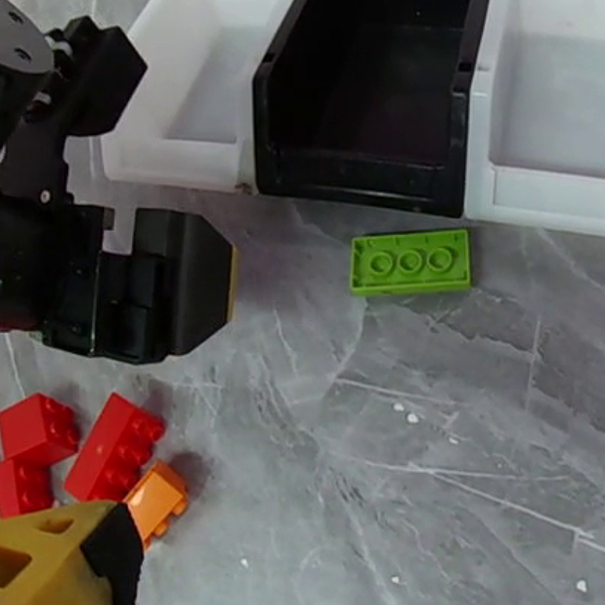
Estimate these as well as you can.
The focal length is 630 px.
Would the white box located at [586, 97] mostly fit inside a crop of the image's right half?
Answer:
yes
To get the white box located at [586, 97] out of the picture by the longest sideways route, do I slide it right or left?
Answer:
left
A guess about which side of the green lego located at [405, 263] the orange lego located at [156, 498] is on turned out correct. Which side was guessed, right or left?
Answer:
left
